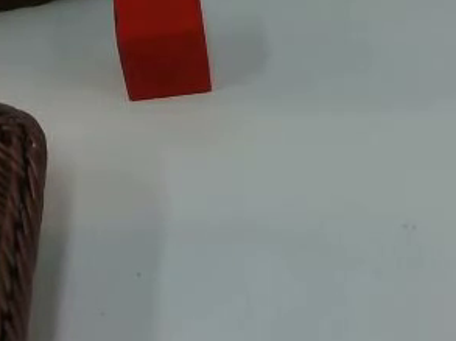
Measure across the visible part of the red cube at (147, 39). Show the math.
Real span: about 4.8 cm
Edges: (117, 44), (204, 32)
Span in pixels = sqrt((204 - 117)^2 + (44 - 32)^2) = 88 px
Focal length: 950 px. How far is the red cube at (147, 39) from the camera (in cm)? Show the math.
Distance from the camera = focal length * real span / span in pixels = 950 * 4.8 / 88 = 51.8 cm
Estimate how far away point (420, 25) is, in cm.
58.7
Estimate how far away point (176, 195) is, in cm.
50.9
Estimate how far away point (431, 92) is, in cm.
54.9
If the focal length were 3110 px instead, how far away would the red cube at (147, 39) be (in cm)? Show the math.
Distance from the camera = focal length * real span / span in pixels = 3110 * 4.8 / 88 = 169.6 cm
